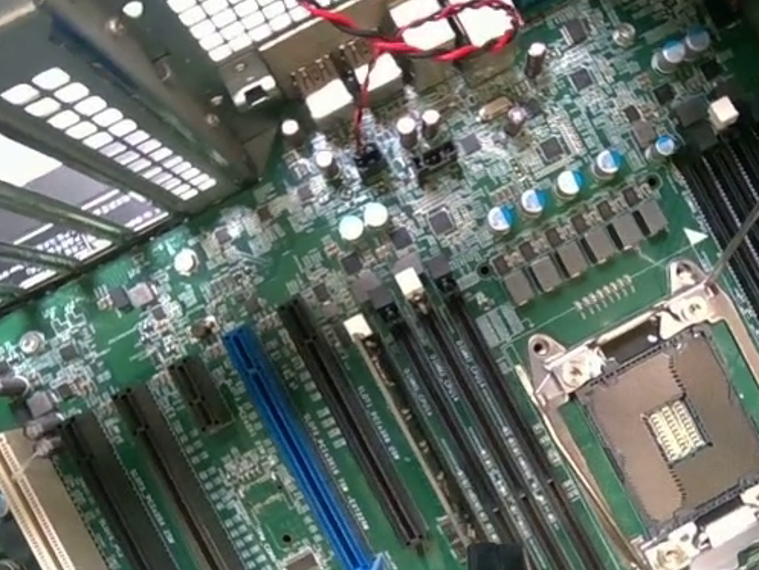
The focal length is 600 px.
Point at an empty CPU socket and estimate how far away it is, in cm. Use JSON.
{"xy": [674, 434], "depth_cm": 20.9}
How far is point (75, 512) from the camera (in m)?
0.20
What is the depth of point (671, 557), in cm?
20.4
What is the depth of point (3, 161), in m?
0.13
